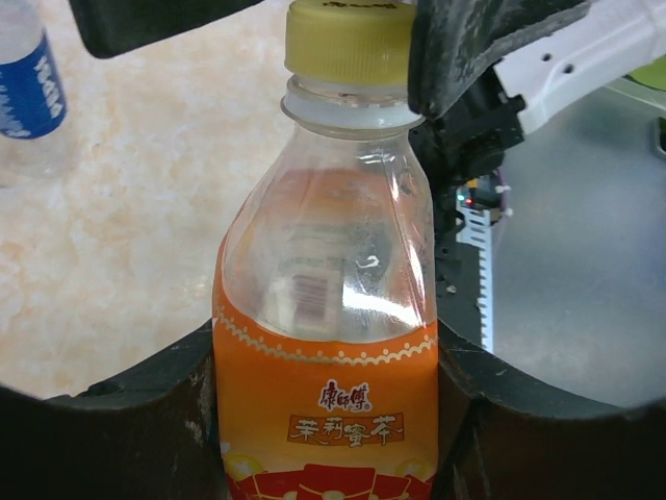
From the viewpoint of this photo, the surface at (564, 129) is 0.620 meters away.
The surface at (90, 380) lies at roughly 0.340 meters from the camera.
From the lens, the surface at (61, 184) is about 0.384 meters away.
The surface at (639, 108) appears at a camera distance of 0.696 meters.
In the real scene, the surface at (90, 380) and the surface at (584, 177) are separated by 0.614 meters, point to point.
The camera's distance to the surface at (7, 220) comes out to 0.360 meters.
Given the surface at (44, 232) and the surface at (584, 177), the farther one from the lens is the surface at (584, 177).
